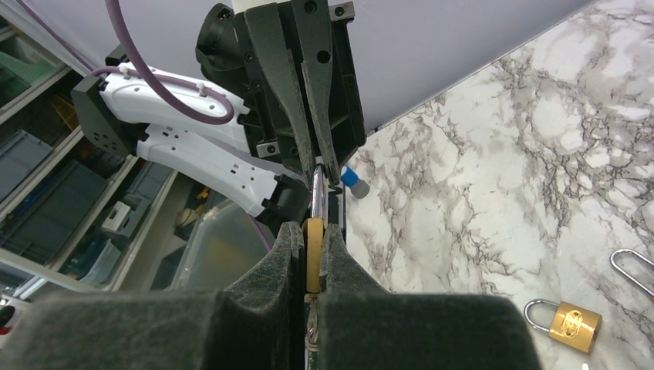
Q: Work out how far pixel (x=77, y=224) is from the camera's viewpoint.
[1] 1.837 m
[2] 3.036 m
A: [1] 1.837 m
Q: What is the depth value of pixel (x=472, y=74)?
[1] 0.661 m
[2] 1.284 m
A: [1] 0.661 m
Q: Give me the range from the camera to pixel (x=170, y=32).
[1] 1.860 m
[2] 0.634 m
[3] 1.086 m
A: [2] 0.634 m
